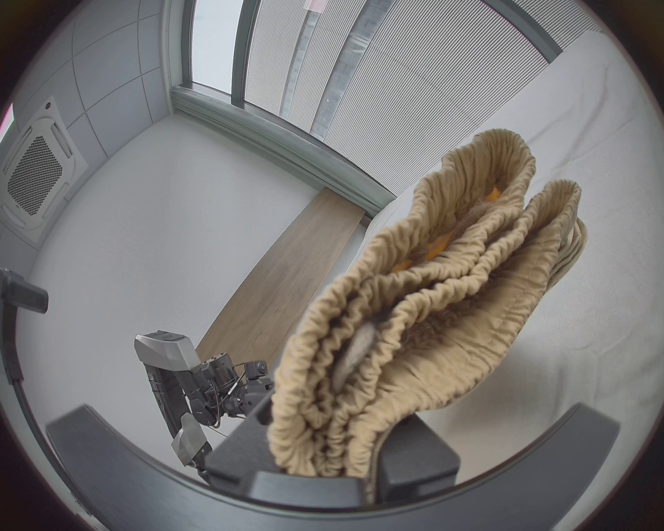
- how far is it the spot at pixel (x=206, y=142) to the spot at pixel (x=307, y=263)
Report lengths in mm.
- 1408 mm
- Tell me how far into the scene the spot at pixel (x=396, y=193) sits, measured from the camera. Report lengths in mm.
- 1217 mm
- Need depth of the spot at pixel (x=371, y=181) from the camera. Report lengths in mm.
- 1160 mm
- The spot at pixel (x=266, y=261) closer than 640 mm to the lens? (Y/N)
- N
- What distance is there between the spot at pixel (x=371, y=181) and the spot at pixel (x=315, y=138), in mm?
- 552 mm
